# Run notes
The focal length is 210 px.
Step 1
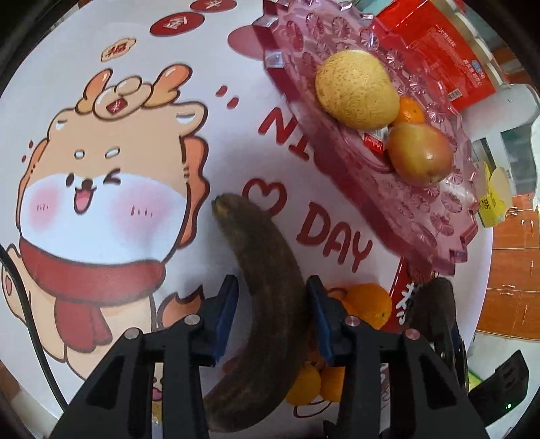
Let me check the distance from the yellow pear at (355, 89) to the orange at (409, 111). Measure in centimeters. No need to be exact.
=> 11 centimetres
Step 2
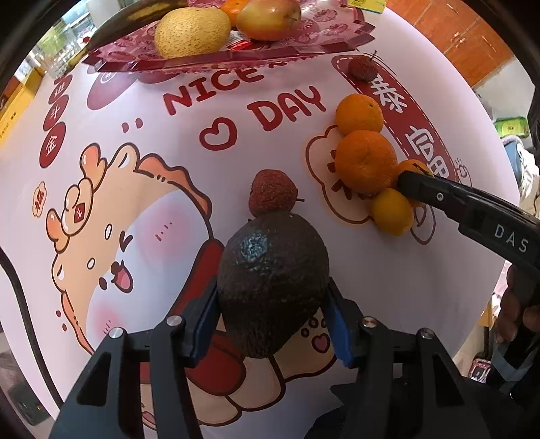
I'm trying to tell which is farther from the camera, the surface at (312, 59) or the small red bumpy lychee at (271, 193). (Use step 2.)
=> the surface at (312, 59)
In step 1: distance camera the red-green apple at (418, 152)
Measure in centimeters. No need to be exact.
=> 13 centimetres
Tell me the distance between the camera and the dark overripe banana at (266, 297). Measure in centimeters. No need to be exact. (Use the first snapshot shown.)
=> 9 centimetres
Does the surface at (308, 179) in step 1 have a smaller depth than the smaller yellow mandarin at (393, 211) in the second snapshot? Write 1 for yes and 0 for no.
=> 0
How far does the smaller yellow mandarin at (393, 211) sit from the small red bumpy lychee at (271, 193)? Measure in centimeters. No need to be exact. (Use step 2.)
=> 9 centimetres
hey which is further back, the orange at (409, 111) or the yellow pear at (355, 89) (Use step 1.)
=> the orange
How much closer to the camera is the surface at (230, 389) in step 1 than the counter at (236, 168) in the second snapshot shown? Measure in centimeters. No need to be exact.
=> 7 centimetres
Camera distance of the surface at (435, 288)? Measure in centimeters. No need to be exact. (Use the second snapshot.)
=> 15 centimetres
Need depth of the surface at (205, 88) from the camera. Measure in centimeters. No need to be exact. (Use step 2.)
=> 15 centimetres
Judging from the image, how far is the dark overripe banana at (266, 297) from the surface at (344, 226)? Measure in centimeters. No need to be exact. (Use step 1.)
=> 9 centimetres
